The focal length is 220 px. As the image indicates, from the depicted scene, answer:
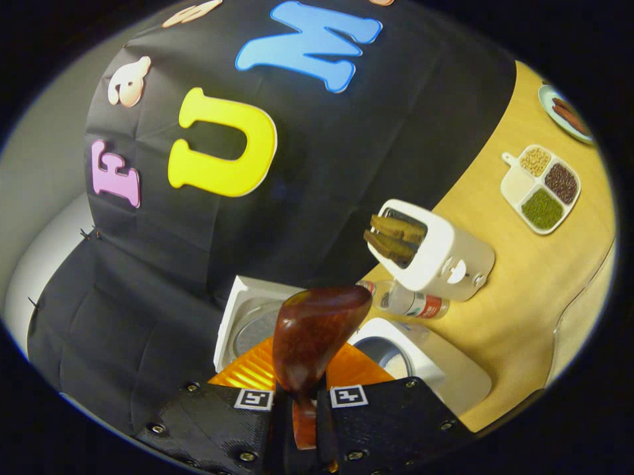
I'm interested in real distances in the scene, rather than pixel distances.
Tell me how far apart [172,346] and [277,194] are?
0.934 m

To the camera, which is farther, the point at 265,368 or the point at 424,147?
the point at 424,147

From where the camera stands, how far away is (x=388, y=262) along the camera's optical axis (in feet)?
1.129

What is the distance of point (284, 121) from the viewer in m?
0.425

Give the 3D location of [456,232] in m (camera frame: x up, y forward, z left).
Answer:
(0.009, 0.245, -0.190)

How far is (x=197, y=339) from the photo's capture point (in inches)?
31.09

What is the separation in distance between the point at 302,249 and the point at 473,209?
1.612 feet

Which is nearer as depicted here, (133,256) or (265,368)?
(265,368)

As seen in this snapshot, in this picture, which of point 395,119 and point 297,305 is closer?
point 297,305

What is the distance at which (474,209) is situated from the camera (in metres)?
0.375

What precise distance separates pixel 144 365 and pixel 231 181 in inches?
38.60

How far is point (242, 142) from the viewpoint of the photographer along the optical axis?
1.499ft

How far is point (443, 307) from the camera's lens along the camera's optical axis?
33.3 cm

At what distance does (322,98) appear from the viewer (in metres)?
0.388

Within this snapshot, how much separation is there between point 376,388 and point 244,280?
0.224 meters

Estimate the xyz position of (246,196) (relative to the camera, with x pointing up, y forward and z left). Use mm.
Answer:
(129, 548, 192)

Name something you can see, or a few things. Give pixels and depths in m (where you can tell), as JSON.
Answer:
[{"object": "wooden table", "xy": [522, 290]}, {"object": "plate", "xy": [550, 101]}, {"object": "spoon", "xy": [310, 336], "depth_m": 0.068}, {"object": "white toaster", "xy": [442, 257], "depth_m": 0.249}, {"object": "cooker", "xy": [436, 373]}]

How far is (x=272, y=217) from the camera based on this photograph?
1.927 feet
